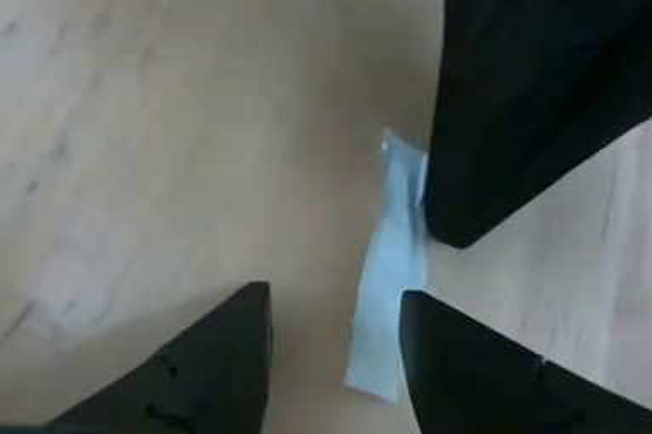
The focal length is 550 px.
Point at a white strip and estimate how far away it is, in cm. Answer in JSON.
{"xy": [395, 264], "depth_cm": 12.5}
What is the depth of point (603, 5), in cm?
9.8
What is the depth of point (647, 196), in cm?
18.9
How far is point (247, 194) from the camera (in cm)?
10.7
